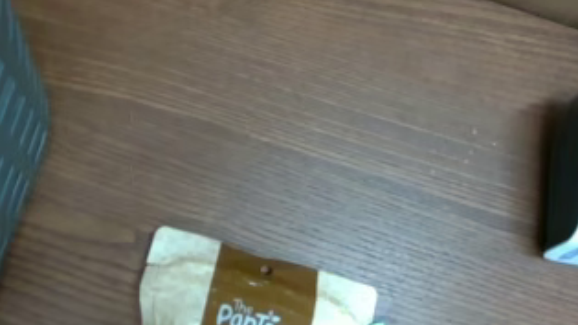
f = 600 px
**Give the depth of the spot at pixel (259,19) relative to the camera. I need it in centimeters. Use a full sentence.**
The distance between the lens and the spot at pixel (259,19) is 44.8 centimeters.

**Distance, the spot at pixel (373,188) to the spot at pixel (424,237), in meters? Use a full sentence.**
Measured point to point, the spot at pixel (373,188) and the spot at pixel (424,237) are 0.050 meters apart.

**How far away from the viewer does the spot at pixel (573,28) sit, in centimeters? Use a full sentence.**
In camera coordinates, the spot at pixel (573,28) has a depth of 48.0 centimeters.

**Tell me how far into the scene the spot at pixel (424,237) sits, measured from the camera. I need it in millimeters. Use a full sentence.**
In this image, the depth of the spot at pixel (424,237) is roughly 426 millimeters.

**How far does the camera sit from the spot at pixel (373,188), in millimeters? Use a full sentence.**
The spot at pixel (373,188) has a depth from the camera of 430 millimeters.

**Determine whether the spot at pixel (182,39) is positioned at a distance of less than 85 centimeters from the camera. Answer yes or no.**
Yes

